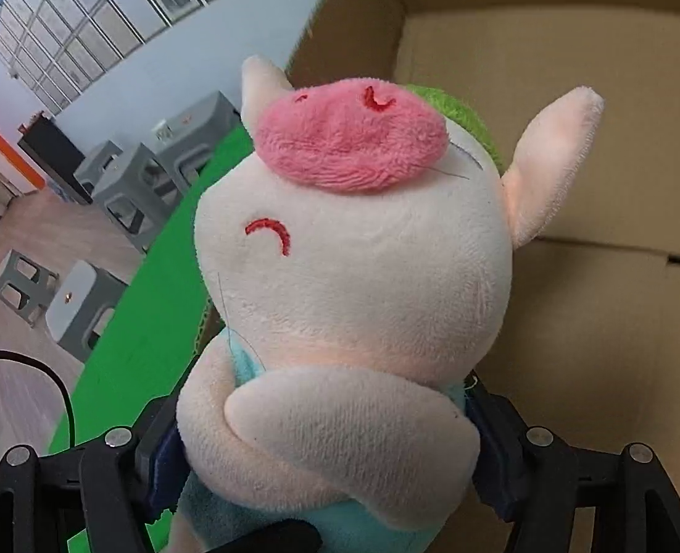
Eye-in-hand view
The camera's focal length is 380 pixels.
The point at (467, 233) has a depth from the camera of 7.1 cm.
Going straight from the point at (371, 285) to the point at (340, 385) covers 1.9 cm.
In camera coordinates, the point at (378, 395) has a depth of 6.7 cm.
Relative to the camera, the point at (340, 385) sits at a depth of 6.7 cm.
